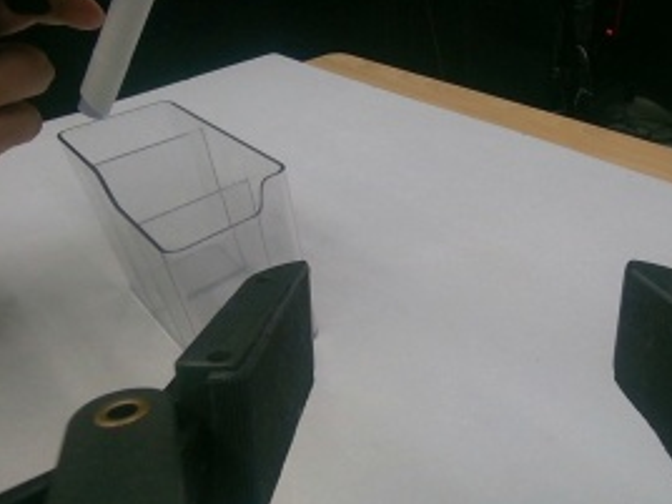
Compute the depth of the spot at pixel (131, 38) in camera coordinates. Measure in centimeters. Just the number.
20.6

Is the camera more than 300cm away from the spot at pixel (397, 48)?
no

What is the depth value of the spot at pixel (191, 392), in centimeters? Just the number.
6.6

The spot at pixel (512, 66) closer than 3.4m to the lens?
yes

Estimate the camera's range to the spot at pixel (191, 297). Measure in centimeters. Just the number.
24.0

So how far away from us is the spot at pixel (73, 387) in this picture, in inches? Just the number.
11.6

